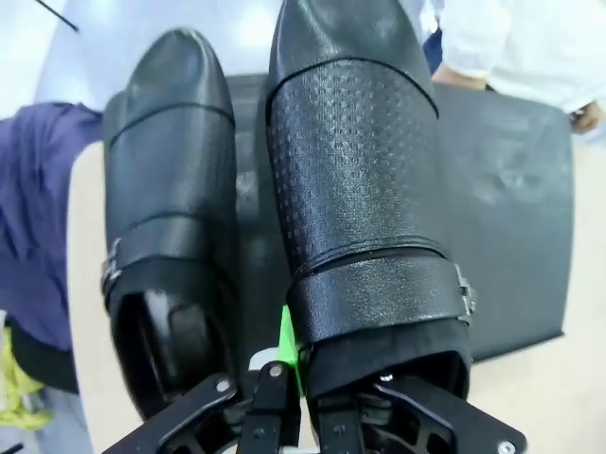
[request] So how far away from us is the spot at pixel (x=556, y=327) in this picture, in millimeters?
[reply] 298
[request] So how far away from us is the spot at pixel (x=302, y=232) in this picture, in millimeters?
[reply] 112
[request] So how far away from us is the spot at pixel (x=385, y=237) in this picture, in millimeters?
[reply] 103
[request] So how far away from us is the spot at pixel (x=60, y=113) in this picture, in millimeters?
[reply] 464
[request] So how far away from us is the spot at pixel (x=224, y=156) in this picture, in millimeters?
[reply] 196
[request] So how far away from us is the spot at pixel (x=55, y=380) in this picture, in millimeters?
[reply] 710
